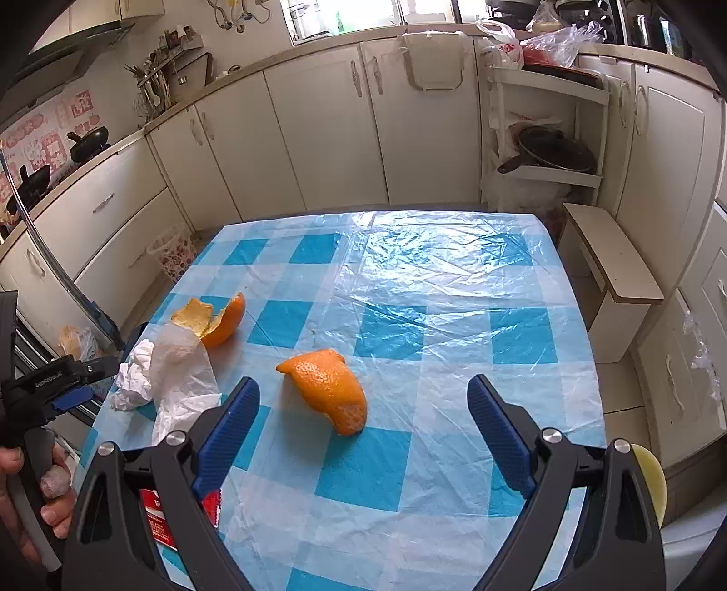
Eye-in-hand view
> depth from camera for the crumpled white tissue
200 mm.
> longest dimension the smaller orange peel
67 mm.
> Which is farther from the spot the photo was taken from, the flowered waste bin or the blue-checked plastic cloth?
The flowered waste bin.
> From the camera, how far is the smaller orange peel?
177 mm.
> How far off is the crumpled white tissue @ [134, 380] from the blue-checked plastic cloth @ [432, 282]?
315 mm.
